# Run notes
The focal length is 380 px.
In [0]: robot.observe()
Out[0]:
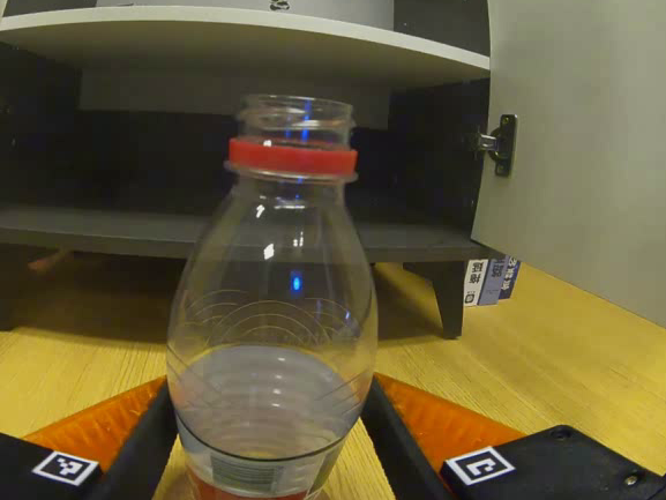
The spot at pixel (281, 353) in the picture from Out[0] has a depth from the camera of 3.8 in.
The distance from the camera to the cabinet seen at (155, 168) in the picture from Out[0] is 18.4 in.
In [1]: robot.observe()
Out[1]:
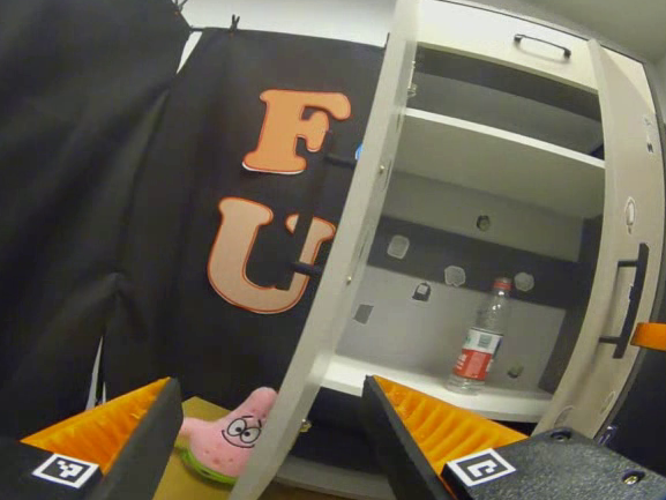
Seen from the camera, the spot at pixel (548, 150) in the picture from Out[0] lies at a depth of 10.0 in.
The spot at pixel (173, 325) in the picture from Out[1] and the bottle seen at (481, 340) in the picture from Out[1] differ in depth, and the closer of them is the bottle seen at (481, 340) in the picture from Out[1].
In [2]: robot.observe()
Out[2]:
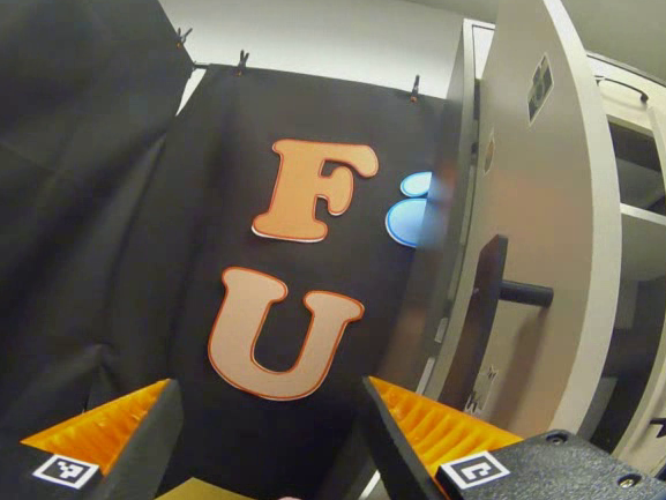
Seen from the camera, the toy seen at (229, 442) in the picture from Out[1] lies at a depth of 23.6 in.
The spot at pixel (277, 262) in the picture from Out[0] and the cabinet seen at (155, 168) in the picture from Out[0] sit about 18.2 in from each other.
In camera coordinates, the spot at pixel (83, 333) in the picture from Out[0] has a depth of 11.8 in.
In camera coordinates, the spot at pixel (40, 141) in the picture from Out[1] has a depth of 21.3 in.
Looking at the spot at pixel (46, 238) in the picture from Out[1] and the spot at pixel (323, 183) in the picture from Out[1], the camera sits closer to the spot at pixel (46, 238) in the picture from Out[1].
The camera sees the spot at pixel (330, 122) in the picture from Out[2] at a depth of 37.4 in.
